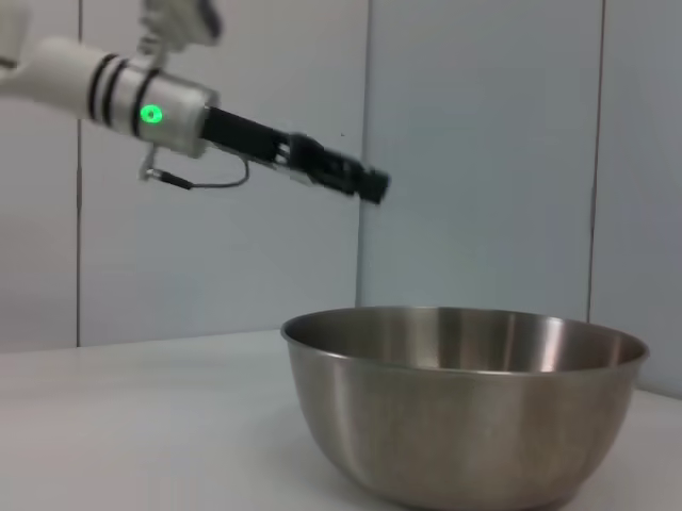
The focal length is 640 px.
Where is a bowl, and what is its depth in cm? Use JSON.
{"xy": [464, 415], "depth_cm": 33.0}
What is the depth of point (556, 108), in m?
0.734
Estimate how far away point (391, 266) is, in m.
0.948
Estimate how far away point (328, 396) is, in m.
0.367
